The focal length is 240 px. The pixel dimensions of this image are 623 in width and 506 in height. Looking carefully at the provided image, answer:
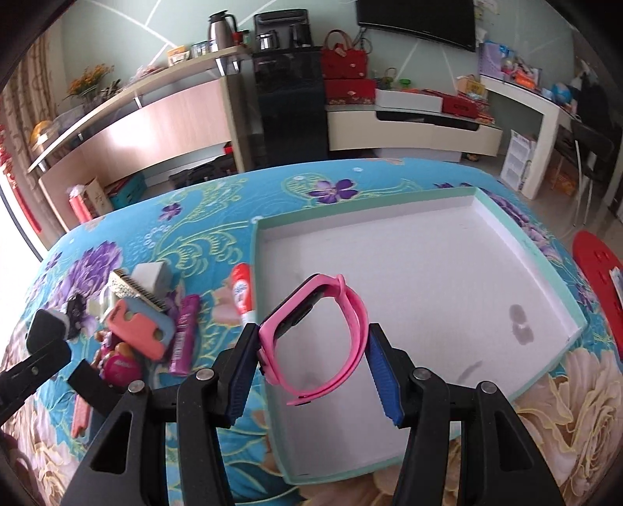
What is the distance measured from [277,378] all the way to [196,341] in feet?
0.400

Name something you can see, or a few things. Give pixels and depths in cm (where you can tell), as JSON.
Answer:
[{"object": "pink watch", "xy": [331, 335], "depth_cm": 17.9}, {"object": "purple packet", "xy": [183, 339], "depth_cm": 17.8}, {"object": "coral case", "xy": [140, 331], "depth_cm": 16.5}, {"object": "shallow teal box", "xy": [576, 311]}]

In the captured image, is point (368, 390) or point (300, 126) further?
point (300, 126)

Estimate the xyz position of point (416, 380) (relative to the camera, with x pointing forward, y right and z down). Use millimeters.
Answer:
(71, 37, 39)

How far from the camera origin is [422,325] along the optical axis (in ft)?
0.570

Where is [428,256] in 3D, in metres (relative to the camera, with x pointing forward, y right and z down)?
(0.221, 0.119, -0.012)

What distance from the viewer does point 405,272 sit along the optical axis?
211mm

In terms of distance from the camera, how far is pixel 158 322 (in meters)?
0.176

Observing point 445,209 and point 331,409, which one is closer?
point 331,409

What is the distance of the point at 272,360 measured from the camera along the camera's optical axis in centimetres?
10.1

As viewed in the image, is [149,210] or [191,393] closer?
[191,393]

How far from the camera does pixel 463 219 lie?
0.253m

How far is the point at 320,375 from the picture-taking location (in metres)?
0.158

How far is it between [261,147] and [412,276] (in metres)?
1.366

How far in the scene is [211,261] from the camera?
24.9 centimetres

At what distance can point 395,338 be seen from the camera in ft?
0.558

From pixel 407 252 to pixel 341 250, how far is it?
6.8 cm

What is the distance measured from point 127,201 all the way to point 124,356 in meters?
1.579
